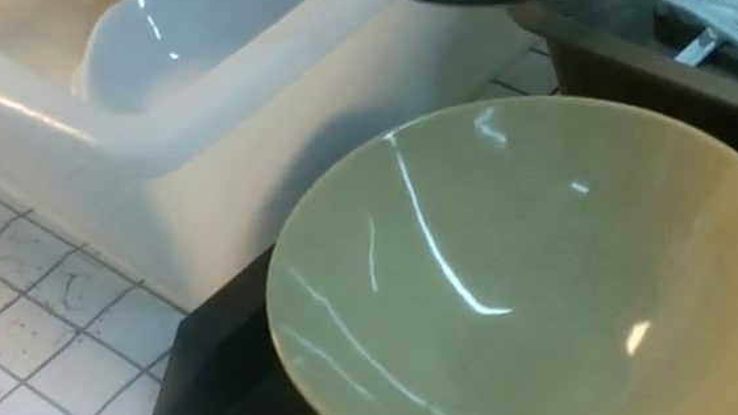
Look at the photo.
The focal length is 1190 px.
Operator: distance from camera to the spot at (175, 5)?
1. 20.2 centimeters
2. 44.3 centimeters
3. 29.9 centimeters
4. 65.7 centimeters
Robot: 4
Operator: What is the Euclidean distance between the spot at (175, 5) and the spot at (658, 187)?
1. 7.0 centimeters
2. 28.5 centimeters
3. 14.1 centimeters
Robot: 2
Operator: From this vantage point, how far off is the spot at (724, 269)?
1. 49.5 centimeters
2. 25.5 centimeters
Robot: 1
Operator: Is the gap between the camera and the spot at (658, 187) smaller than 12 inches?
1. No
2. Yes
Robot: 1
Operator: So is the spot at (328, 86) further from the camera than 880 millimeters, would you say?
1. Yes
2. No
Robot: 2
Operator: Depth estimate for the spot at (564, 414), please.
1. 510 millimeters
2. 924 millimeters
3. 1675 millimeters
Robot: 1
